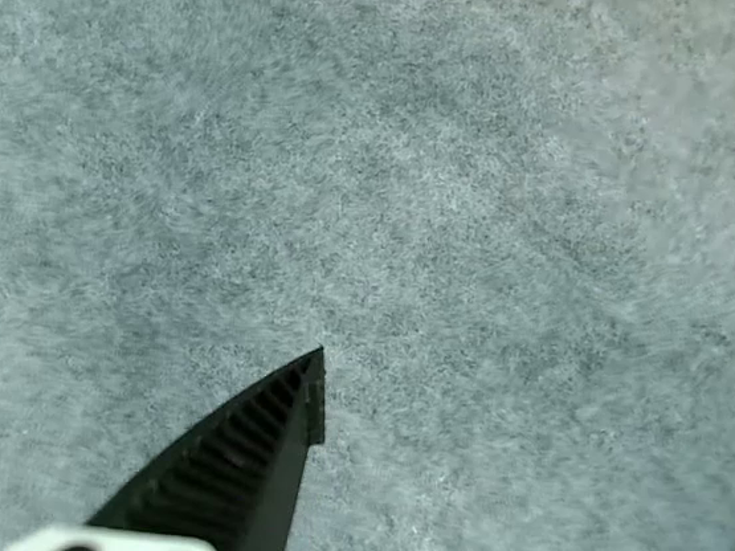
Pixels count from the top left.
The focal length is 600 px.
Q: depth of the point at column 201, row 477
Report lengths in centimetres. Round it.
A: I'd say 9 cm.
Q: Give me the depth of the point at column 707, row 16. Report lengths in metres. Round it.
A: That's 0.23 m.
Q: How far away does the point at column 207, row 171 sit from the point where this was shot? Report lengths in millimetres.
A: Looks like 227 mm.
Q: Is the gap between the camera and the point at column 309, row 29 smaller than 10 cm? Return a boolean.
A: False
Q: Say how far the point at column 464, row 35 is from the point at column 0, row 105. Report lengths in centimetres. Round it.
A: They're about 18 cm apart.
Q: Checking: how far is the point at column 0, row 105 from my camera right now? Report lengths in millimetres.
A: Its depth is about 229 mm.
